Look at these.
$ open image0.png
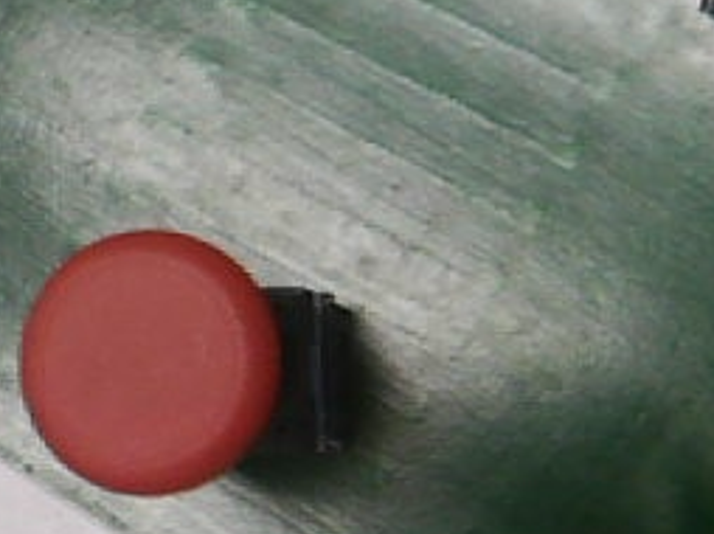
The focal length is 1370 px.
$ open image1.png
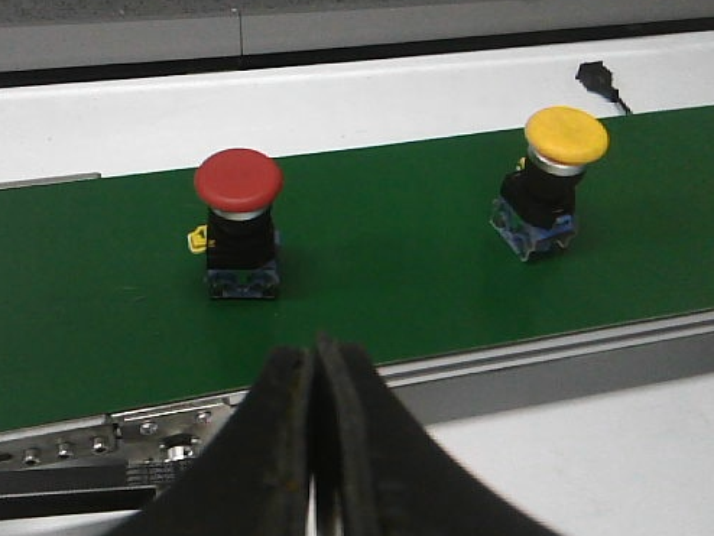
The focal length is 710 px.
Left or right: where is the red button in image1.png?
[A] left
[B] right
[A]
